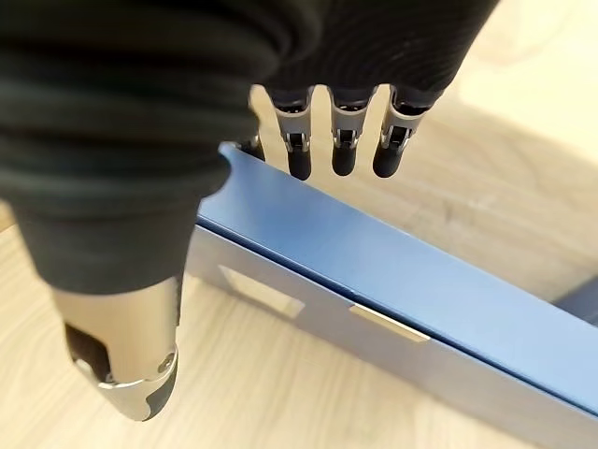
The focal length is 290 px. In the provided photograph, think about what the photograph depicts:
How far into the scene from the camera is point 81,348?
0.07 metres

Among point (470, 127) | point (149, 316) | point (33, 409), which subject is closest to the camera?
point (149, 316)

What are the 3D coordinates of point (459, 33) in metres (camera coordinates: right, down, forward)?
(0.037, -0.043, 0.061)

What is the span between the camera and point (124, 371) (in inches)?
3.14

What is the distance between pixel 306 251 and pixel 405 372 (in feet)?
0.55

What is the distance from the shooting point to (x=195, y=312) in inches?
12.50

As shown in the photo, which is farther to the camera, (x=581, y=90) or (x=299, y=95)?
(x=581, y=90)

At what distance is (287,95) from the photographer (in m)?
0.12

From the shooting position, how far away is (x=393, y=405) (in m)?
0.31

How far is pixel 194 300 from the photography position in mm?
326

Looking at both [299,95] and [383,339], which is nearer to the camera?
[299,95]

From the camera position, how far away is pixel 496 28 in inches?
6.29

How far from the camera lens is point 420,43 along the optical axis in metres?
0.07

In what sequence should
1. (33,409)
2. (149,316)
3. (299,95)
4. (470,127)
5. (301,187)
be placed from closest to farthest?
(149,316) → (299,95) → (301,187) → (470,127) → (33,409)

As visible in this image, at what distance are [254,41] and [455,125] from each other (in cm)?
19.9

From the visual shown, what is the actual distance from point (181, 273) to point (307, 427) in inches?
10.72

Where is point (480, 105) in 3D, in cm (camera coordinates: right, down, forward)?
(12.5, -8.5, 18.7)

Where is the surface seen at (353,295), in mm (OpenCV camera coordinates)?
(33, 26, 138)

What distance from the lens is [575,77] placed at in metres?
0.16

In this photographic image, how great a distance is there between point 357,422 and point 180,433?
0.17 meters

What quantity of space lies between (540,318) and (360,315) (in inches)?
3.58

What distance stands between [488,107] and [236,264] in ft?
0.61

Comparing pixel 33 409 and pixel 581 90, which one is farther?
pixel 33 409
